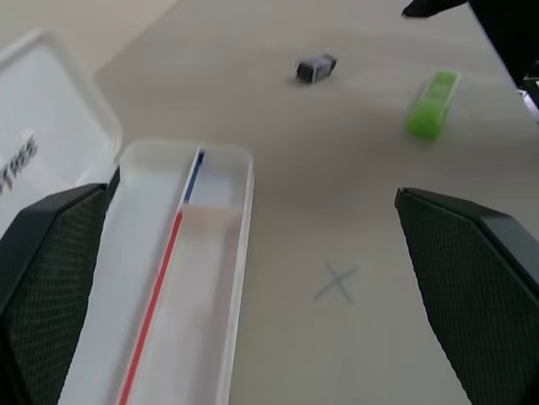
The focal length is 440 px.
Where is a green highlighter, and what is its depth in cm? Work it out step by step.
Position in the image: (428, 115)
Edges: (419, 98), (448, 108)
Size in the image = √((448 - 419)² + (108 - 98)²) = 31 px
Real size ≈ 2.4 cm
Distance from the camera = focal length × real size / size in the image = 440 × 2.4 / 31 = 34.1 cm
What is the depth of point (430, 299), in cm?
8.8
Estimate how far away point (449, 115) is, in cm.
35.5
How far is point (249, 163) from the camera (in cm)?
27.3
